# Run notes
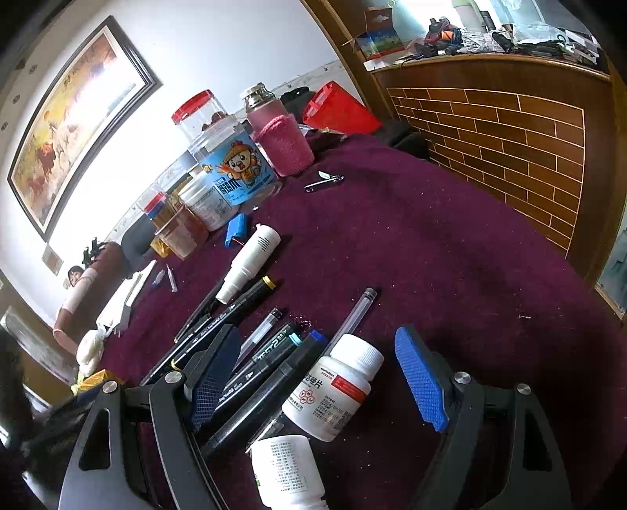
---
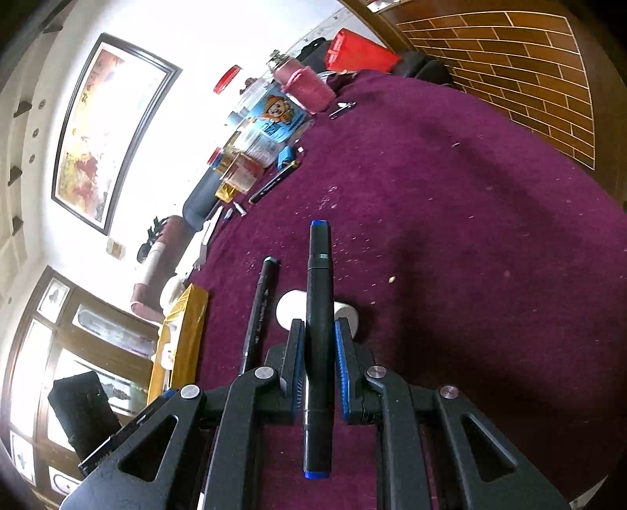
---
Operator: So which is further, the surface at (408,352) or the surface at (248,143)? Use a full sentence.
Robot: Of the surface at (408,352) and the surface at (248,143), the more remote from the camera is the surface at (248,143).
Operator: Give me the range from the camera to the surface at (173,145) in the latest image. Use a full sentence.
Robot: The picture puts the surface at (173,145) in the latest image at a depth of 154.7 cm.
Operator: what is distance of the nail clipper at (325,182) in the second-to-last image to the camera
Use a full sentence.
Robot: The nail clipper at (325,182) in the second-to-last image has a depth from the camera of 32.6 cm.
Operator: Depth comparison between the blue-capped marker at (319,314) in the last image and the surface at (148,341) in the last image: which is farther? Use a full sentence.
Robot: Of the blue-capped marker at (319,314) in the last image and the surface at (148,341) in the last image, the camera is farther from the surface at (148,341) in the last image.
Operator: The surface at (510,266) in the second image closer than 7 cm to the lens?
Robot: no
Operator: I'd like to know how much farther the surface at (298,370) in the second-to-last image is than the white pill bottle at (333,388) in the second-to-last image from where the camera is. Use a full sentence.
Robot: The surface at (298,370) in the second-to-last image is farther from the camera than the white pill bottle at (333,388) in the second-to-last image by 3.9 cm.
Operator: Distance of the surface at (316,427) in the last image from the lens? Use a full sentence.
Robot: The surface at (316,427) in the last image lies at roughly 9.0 cm from the camera.
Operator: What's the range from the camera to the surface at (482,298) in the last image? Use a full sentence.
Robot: Measured from the camera, the surface at (482,298) in the last image is 10.8 cm away.
